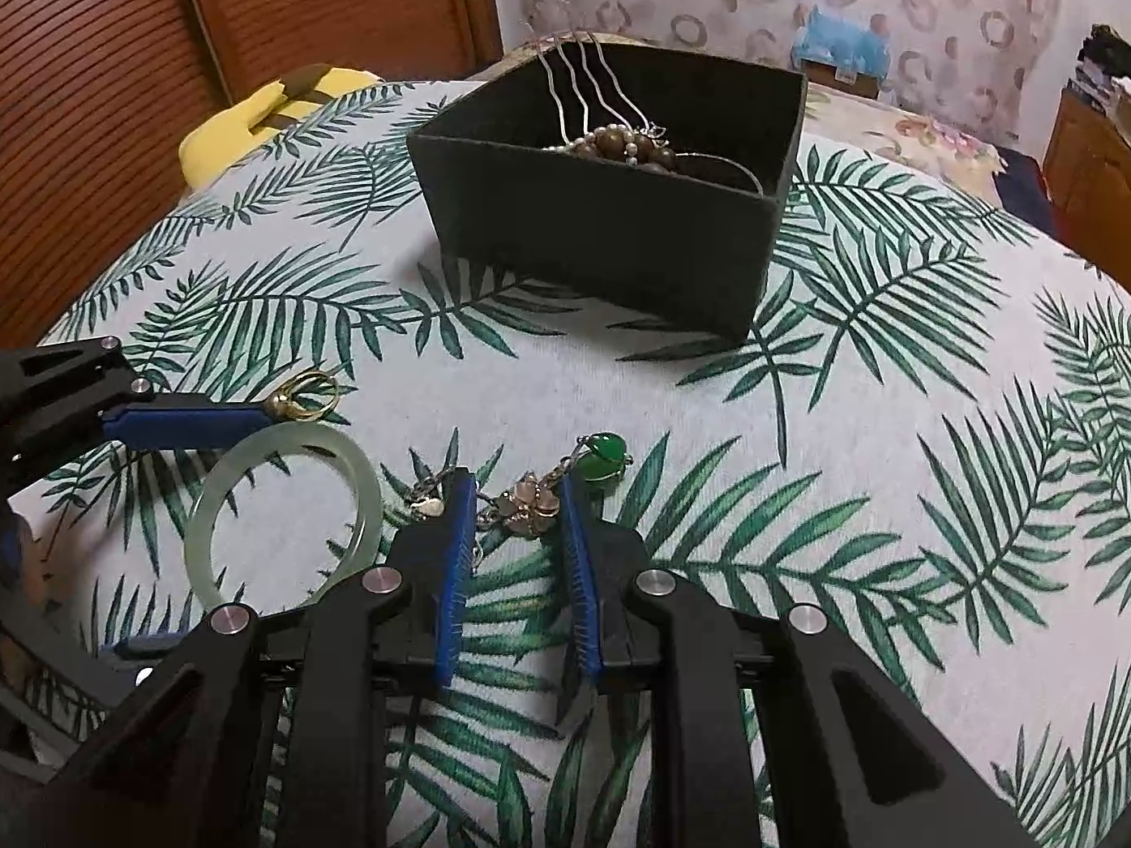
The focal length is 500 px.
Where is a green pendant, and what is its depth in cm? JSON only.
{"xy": [608, 458], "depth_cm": 12.7}
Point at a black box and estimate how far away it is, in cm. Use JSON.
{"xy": [680, 249], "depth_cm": 13.8}
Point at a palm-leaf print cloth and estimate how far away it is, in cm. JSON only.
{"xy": [932, 439], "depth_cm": 11.7}
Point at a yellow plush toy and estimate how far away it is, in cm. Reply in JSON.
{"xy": [302, 92], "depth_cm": 60.6}
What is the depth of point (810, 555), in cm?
10.7
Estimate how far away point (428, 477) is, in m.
0.140
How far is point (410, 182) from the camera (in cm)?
25.6
